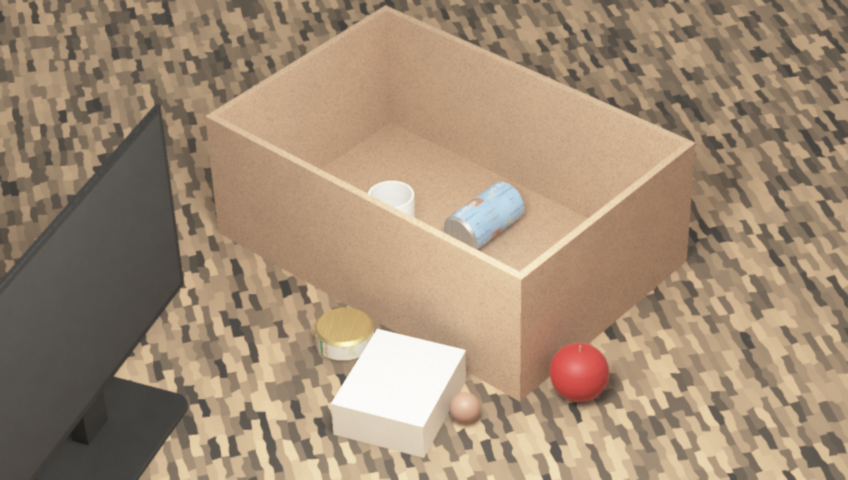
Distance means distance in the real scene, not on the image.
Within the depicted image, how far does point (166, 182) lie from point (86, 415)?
335 mm

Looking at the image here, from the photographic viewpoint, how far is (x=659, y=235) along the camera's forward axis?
283.5 centimetres

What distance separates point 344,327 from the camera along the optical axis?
278.8 cm

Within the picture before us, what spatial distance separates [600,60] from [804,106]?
36.3 cm

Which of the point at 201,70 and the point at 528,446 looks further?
the point at 201,70

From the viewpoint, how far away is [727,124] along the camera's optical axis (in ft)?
10.561

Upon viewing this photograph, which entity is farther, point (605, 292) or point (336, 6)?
point (336, 6)

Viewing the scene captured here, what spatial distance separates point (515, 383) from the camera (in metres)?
2.694

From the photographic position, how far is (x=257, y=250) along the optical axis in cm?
297.4

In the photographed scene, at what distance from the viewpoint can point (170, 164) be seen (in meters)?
3.169

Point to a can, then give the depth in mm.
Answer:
(343, 333), 2777 mm

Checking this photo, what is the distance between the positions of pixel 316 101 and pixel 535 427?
2.285 ft

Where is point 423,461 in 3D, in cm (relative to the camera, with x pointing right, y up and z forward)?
(-0.1, -29.8, 262.1)

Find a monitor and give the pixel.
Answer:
(92, 324)

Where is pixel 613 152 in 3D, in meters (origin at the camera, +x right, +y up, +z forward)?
(0.283, 0.131, 2.914)

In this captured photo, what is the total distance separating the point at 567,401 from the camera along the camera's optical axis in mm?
2706

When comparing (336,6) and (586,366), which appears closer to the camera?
(586,366)

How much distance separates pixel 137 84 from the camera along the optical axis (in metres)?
3.356

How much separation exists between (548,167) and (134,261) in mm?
720
